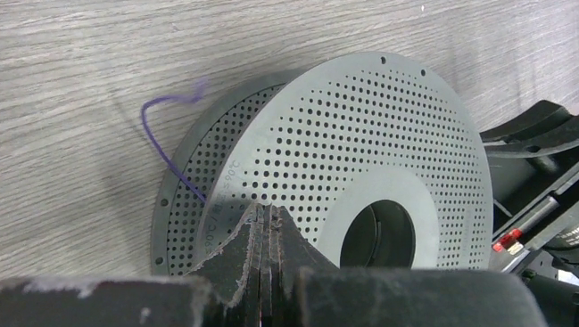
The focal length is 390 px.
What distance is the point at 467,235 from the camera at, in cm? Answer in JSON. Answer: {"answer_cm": 22.8}
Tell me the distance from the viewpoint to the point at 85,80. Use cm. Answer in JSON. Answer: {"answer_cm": 16.9}
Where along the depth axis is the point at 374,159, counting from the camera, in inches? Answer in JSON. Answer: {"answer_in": 7.2}
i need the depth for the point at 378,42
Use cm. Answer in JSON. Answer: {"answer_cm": 28.2}
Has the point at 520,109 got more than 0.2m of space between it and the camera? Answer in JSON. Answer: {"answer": true}
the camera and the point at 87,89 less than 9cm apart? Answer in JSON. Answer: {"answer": false}
